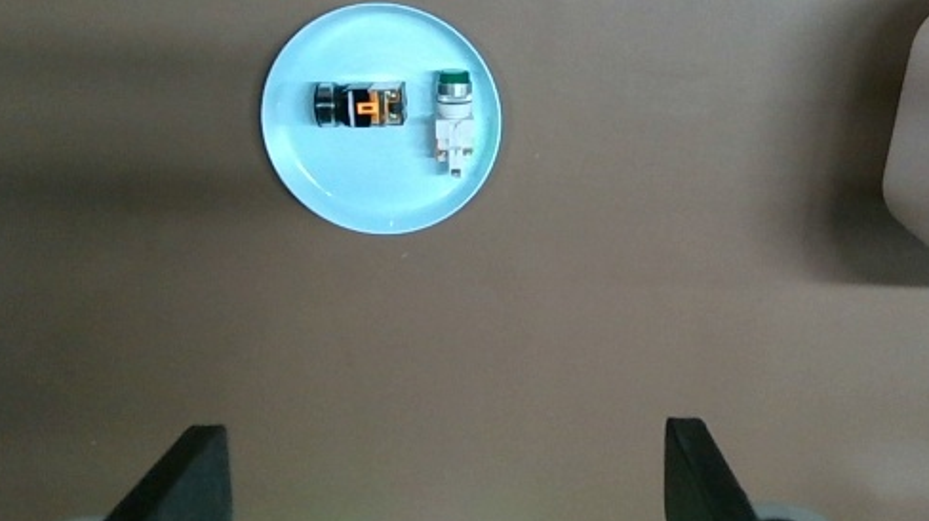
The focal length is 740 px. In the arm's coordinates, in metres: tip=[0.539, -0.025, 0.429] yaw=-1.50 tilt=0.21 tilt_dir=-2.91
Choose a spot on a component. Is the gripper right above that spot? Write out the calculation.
Component: at (452, 107)
Spot straight below the gripper: (466, 78)
Gap right in the picture: about -0.011 m
Gap up in the picture: about -0.020 m
Picture right, in the arm's axes = (cos(yaw), sin(yaw)) = (cos(-1.50), sin(-1.50)) = (0.071, -0.997)
Picture up, in the arm's axes = (-sin(yaw), cos(yaw)) = (0.997, 0.071)
Move = gap right * picture right + gap up * picture up = -0.011 * (0.071, -0.997) + (-0.020) * (0.997, 0.071) = (-0.021, 0.010) m
New position = tip + move = (0.539, -0.025) + (-0.021, 0.010) = (0.518, -0.015) m
Distance to move = sqrt((-0.021)^2 + 0.010^2) = 0.023 m
Lined up (within 0.02 m)? 0.023 >= 0.02, so no
